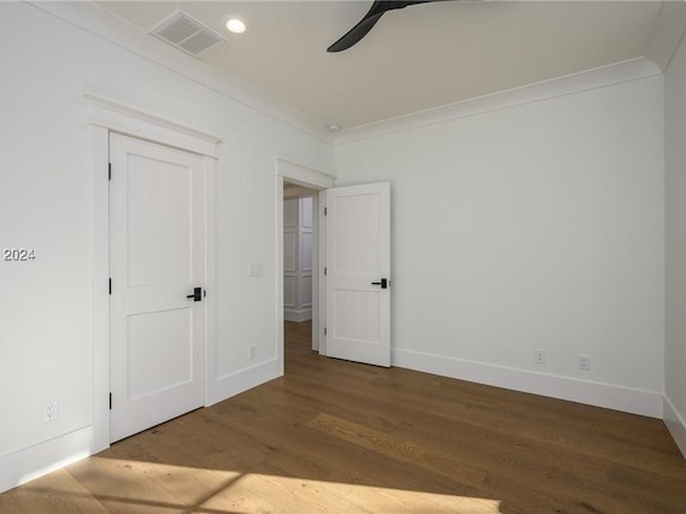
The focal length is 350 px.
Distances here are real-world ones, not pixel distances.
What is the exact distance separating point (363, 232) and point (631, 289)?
2519mm

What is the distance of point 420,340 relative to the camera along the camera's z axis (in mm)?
3997

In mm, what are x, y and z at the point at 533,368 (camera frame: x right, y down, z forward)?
(1789, 1059, 3399)

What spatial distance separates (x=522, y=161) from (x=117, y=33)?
11.5 ft

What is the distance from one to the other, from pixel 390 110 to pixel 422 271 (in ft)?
5.92

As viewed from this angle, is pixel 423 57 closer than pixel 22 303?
No

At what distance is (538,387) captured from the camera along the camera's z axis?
3.36m

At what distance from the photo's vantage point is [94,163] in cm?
218

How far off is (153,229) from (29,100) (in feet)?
3.31

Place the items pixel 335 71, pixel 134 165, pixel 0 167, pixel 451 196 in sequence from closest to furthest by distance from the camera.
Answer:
1. pixel 0 167
2. pixel 134 165
3. pixel 335 71
4. pixel 451 196

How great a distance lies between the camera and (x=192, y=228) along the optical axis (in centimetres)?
282

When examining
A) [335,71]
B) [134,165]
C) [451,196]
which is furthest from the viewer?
[451,196]

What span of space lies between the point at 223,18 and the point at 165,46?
0.59 m

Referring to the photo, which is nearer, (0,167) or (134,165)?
(0,167)

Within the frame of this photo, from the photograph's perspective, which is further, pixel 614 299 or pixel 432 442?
pixel 614 299

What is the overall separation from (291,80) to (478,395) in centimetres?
335

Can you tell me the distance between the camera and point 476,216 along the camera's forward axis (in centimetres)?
369

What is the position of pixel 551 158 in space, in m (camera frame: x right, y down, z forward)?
(1.92, -0.91, 3.33)

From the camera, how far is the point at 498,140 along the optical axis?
3.58 meters

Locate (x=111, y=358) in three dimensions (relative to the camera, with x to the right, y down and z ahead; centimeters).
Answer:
(-156, 68, 229)

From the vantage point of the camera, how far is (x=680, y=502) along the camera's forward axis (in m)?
1.91

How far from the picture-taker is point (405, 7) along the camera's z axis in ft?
7.16

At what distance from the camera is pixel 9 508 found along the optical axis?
5.52ft
